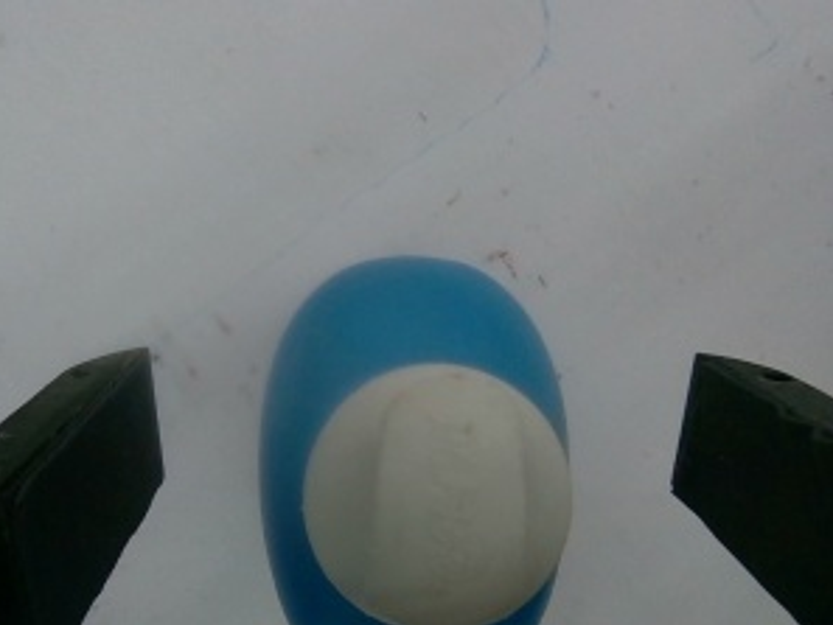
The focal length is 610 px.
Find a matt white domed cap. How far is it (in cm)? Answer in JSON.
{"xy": [438, 489], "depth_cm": 6.4}
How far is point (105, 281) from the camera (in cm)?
26.3
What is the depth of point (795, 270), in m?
0.27
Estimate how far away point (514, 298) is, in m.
0.26
